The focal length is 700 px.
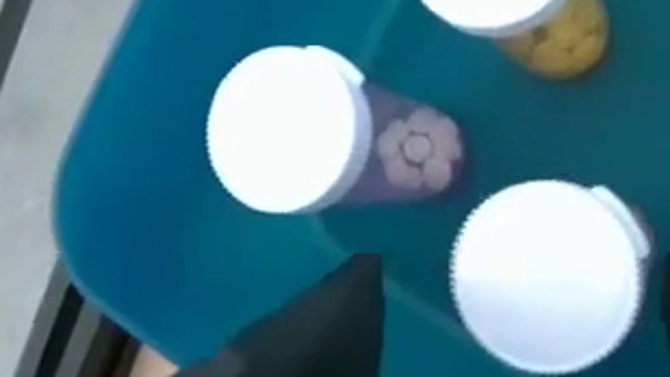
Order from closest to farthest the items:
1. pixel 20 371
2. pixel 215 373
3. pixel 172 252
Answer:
pixel 215 373
pixel 172 252
pixel 20 371

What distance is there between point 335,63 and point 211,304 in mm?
47

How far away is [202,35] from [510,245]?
6.6 cm

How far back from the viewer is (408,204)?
0.17 m

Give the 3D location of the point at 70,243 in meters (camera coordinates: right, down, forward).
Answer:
(-0.042, 0.009, 0.122)

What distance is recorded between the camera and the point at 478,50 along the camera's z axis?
16.0 centimetres

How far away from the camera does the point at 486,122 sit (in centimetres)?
15.8

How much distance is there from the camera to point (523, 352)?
0.297ft

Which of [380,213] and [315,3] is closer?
[315,3]

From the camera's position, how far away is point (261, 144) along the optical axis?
0.361 ft

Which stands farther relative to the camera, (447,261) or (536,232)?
(447,261)

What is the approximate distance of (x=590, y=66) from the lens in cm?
14.2

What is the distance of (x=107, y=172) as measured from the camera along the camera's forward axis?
0.12 meters

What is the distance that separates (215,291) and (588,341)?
67 millimetres

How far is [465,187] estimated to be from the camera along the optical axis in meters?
0.16

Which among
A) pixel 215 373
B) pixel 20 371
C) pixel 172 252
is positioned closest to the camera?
pixel 215 373

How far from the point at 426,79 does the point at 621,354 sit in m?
0.08

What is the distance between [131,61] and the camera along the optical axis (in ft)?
0.40

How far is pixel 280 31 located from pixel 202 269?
4.8 centimetres

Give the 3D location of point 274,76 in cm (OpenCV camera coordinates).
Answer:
(-0.9, -1.7, 10.9)

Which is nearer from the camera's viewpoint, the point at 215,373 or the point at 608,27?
the point at 215,373

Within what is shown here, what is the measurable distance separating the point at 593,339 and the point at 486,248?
0.02m

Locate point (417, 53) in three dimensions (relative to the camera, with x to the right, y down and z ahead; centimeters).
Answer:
(2.0, -3.2, 16.7)
